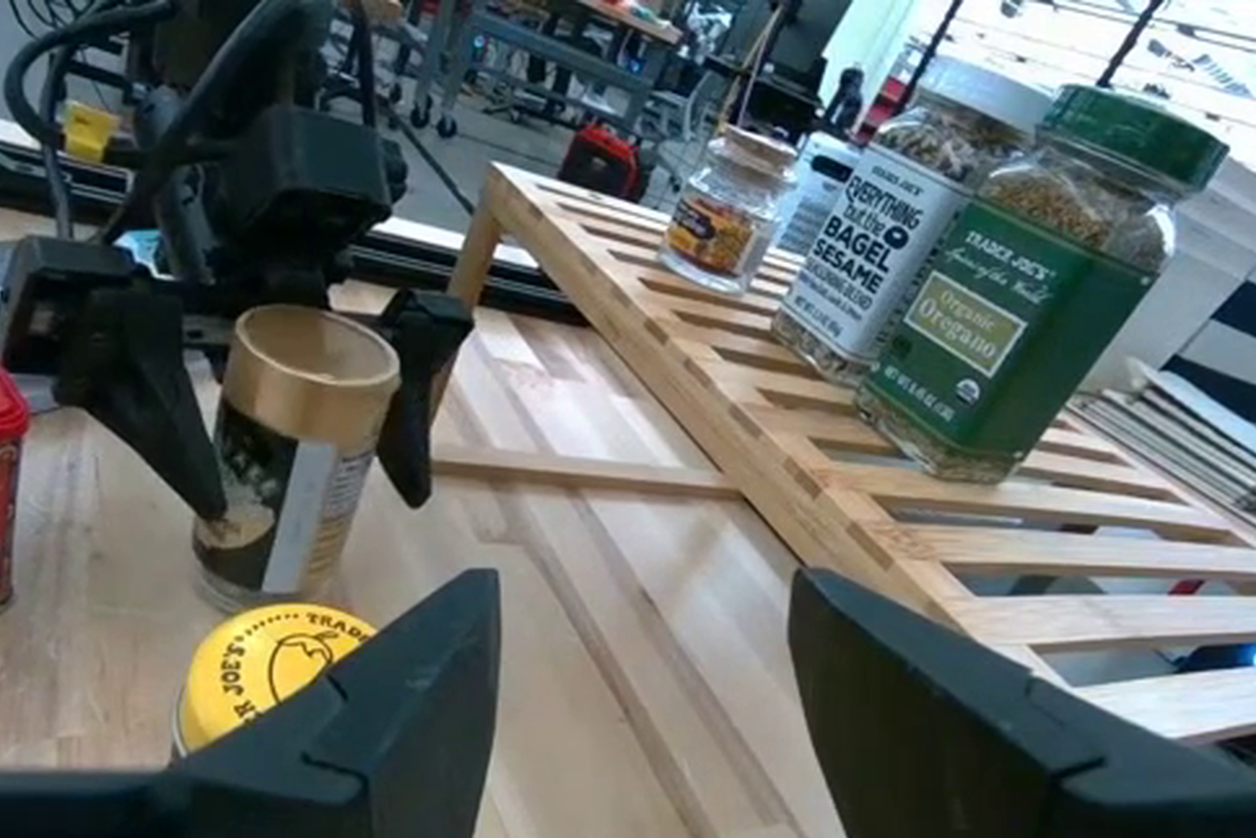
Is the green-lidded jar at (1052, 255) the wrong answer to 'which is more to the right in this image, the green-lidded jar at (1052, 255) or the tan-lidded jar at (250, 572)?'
No
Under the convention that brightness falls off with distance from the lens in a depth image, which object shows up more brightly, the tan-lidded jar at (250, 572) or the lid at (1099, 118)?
The lid
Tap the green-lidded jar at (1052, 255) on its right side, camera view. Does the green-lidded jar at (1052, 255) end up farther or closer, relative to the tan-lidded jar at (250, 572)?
Closer
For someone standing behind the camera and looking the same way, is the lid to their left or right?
Right
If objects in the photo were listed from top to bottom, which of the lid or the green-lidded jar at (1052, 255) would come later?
The green-lidded jar
